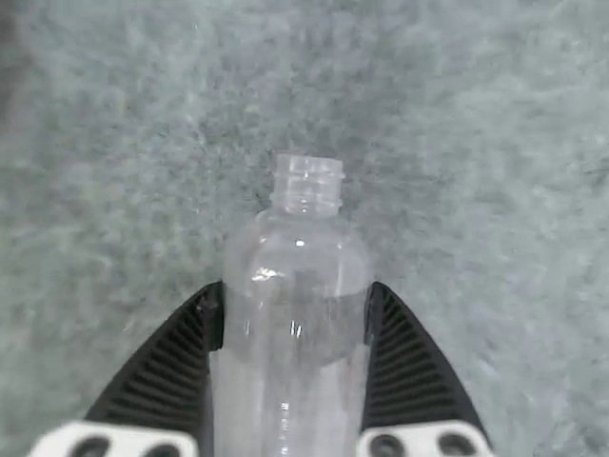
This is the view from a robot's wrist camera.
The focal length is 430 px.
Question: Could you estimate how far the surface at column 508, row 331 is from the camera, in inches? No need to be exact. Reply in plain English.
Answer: The range from the camera to the surface at column 508, row 331 is 8 in.

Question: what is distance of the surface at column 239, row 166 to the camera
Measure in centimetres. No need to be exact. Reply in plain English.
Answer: The surface at column 239, row 166 sits 17 cm from the camera.

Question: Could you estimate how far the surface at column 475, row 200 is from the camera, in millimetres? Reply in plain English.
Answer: The distance from the camera to the surface at column 475, row 200 is 190 mm.

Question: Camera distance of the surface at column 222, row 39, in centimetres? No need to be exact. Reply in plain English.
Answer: Looking through the camera, the surface at column 222, row 39 is about 17 cm away.

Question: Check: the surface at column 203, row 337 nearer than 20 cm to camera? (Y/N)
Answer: Y

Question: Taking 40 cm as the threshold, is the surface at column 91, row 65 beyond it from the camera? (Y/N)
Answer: N

